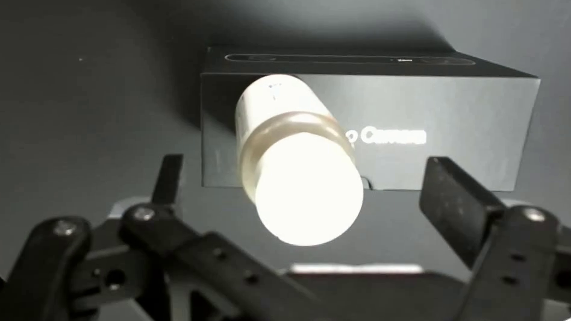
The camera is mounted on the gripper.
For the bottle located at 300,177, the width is 5cm.
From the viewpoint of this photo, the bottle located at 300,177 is 16cm away.
